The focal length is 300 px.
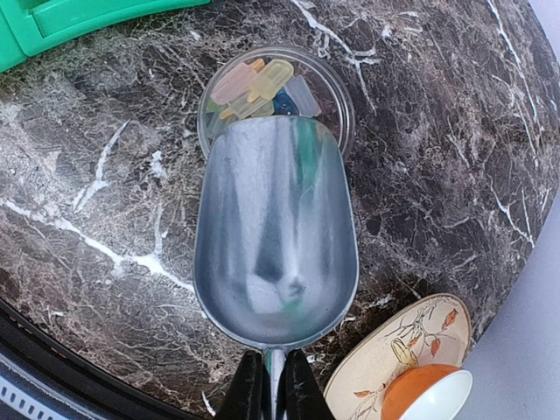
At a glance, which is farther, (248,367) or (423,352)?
(423,352)

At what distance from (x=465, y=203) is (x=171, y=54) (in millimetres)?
305

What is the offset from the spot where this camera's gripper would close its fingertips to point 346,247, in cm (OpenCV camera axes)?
(2.6, -3.9, 0.8)

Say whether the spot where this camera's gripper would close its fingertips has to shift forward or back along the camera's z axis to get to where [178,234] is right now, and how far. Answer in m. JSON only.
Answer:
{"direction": "forward", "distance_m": 0.109}

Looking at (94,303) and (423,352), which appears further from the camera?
(423,352)

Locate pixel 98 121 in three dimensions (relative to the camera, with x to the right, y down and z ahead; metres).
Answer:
(-0.117, -0.060, 0.174)

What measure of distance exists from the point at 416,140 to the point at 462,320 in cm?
20.5

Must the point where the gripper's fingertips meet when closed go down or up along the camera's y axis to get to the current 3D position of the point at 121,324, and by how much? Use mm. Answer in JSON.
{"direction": "down", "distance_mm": 36}

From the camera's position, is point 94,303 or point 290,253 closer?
point 290,253

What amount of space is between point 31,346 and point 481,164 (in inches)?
18.71

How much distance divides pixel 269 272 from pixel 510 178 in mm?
363

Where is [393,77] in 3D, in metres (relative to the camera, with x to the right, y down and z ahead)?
(0.104, -0.113, 0.224)

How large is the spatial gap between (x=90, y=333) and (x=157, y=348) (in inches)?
2.24

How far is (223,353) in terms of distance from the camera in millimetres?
227

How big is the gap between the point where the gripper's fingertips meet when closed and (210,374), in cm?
16.9

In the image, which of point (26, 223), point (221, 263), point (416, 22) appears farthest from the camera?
point (416, 22)

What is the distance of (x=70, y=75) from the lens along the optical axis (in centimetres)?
16.1

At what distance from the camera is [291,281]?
3.65 inches

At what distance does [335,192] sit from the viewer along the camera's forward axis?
10.7 centimetres

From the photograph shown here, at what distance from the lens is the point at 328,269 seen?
0.097m

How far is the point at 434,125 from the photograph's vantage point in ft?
0.799

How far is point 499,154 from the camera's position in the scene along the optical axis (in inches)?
10.91

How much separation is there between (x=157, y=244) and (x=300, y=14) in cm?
20.2

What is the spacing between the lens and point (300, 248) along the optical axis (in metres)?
0.096

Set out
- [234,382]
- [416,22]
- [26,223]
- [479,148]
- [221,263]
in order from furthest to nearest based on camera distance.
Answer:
[479,148], [416,22], [26,223], [221,263], [234,382]

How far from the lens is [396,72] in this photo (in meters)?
0.224

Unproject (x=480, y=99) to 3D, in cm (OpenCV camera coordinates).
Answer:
(22.8, -12.1, 25.6)
